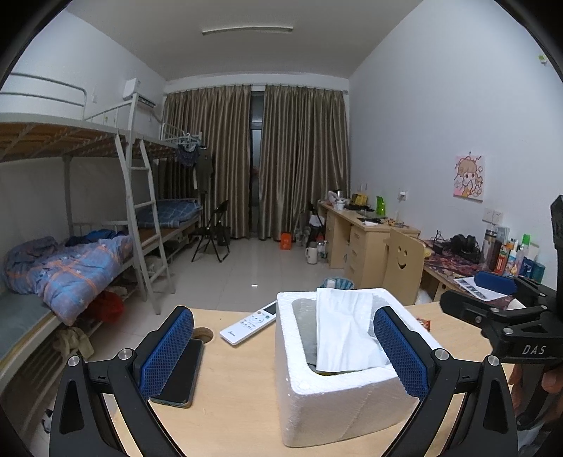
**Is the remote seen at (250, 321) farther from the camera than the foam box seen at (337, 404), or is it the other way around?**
the remote

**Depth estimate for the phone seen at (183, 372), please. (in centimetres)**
29.5 cm

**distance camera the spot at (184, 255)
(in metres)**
2.809 m

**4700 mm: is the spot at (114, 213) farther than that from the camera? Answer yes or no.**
no

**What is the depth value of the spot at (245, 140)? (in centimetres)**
323.0 cm

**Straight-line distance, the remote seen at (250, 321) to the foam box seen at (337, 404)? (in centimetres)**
32.0 cm

